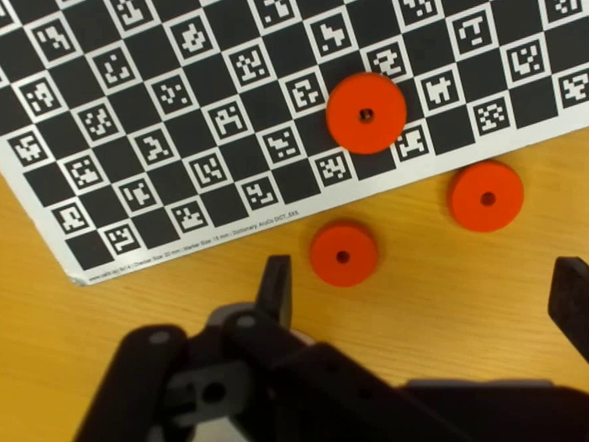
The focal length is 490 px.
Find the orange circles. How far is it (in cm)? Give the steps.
Pixel: (343, 269)
Endpoints: (308, 252), (378, 252)
Size in the image = 378 - 308 = 70 px
Actual size ≈ 3.7 cm
Distance from the camera = focal length · actual size / size in the image = 490 · 3.7 / 70 = 25.9 cm
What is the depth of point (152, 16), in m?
0.218
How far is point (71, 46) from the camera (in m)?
0.224
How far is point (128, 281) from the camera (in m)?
0.278
